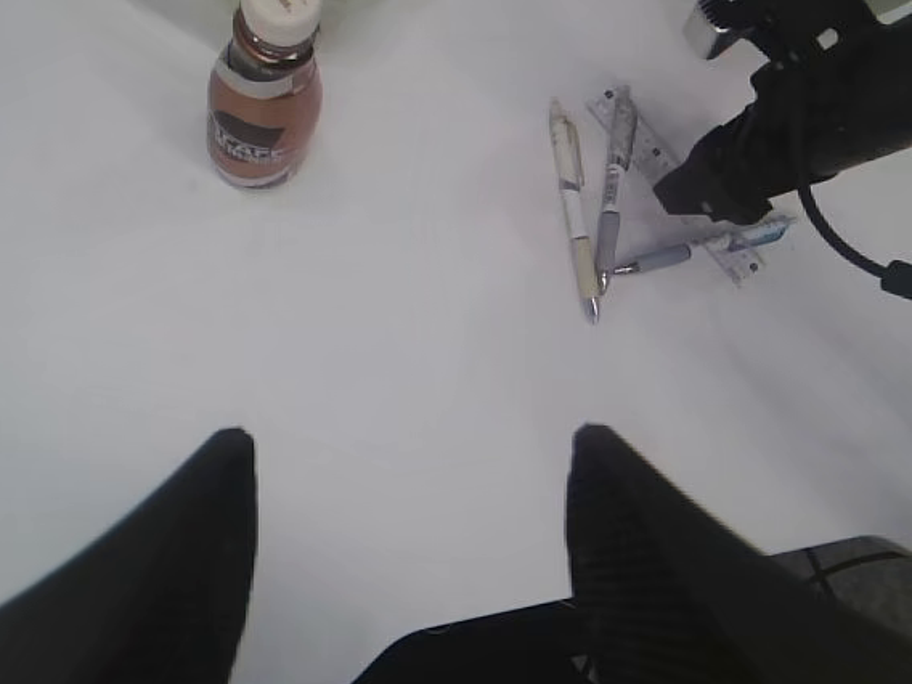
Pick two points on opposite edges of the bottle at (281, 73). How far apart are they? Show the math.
Actual size ≈ 5.0 cm
Edges: (213, 70), (319, 75)
Size in the image = √((319 − 213)² + (75 − 70)²) = 106 px
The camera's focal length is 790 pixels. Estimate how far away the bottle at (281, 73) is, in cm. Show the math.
Distance = focal length × actual size / size in the image = 790 × 5.0 / 106 = 37.3 cm
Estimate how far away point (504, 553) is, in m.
0.455
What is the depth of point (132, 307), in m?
0.436
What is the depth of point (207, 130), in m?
0.438
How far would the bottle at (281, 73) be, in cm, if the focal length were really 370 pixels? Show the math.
Distance = focal length × actual size / size in the image = 370 × 5.0 / 106 = 17.5 cm
